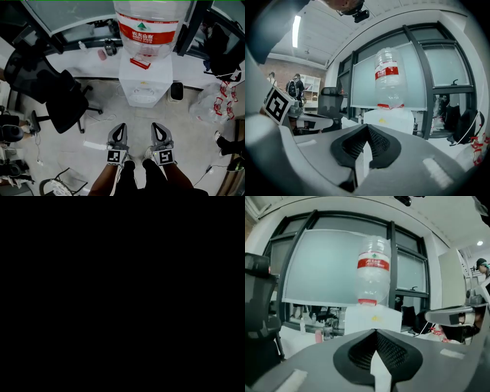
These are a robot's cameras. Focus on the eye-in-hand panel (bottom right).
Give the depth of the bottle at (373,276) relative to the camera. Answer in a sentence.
The depth of the bottle at (373,276) is 15.1 in.
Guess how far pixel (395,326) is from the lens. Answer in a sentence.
Pixel (395,326) appears at a camera distance of 13.7 in.
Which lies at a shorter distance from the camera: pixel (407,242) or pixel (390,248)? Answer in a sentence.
In the comparison between pixel (407,242) and pixel (390,248), the closer to the camera is pixel (390,248).
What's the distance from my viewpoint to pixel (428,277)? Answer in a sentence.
The distance between the camera and pixel (428,277) comes out to 47.0 in.
